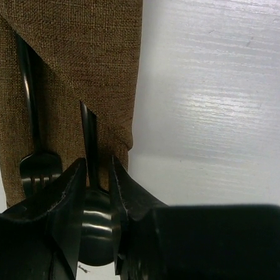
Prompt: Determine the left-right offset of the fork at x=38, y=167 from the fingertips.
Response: left by 0.038 m

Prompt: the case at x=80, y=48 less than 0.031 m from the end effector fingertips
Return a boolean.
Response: false

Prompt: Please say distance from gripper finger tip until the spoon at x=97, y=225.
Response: 0.043 m

